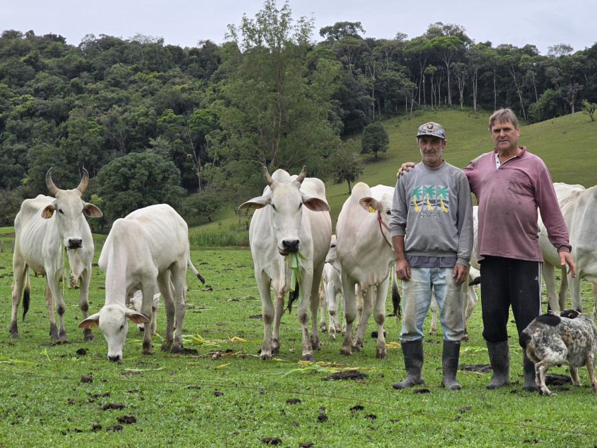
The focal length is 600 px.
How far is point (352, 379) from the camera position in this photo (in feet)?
21.6

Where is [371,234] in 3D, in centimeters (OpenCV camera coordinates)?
(104, 15, 852)

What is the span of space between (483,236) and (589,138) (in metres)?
69.0

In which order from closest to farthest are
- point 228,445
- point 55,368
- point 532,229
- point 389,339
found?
point 228,445 → point 532,229 → point 55,368 → point 389,339

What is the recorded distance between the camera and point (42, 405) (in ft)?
18.4

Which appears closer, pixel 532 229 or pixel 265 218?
pixel 532 229

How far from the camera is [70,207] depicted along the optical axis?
10.3 metres

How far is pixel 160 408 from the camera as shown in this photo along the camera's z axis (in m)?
5.44

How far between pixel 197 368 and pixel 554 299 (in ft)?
19.5

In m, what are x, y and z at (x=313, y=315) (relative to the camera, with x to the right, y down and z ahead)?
(0.25, 1.45, 9.60)

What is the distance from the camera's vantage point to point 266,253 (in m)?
8.40

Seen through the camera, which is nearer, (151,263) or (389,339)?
(151,263)

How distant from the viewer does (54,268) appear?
1072cm

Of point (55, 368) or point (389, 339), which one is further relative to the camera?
point (389, 339)

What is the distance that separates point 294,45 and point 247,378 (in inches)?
1725

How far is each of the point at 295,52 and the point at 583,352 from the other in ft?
147

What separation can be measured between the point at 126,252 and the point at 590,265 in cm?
719

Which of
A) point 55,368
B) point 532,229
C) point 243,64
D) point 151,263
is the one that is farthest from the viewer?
point 243,64

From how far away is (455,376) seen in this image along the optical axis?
6138mm

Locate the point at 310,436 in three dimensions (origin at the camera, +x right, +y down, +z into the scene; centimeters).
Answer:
(9, 163, 463)

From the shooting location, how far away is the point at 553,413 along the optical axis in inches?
190

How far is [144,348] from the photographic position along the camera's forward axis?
29.1 feet

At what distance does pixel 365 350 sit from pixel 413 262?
346 centimetres
